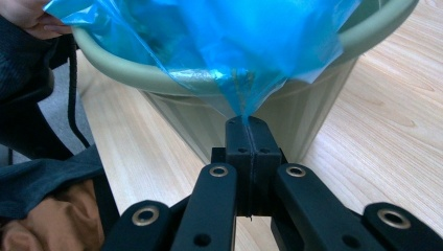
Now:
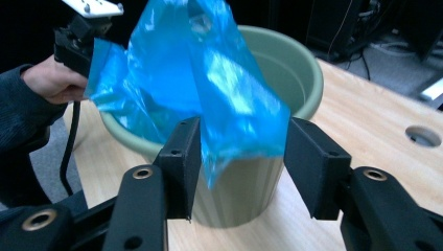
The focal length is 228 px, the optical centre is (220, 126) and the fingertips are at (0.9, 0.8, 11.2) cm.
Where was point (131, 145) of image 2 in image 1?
[119, 75]
